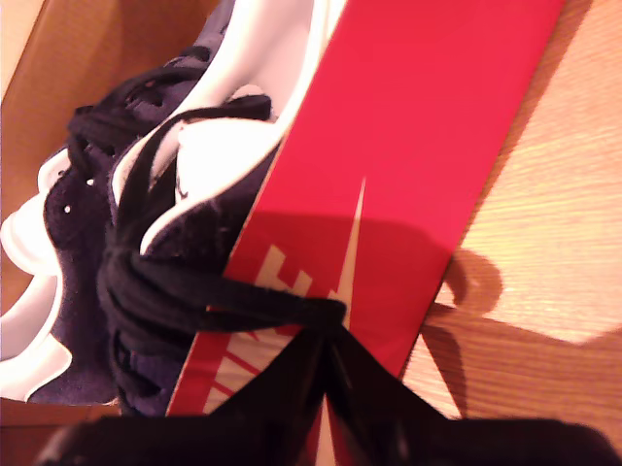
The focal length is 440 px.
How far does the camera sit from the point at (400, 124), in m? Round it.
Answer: 0.12 m
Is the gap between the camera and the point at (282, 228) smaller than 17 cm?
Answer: yes
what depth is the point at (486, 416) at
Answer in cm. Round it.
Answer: 14 cm
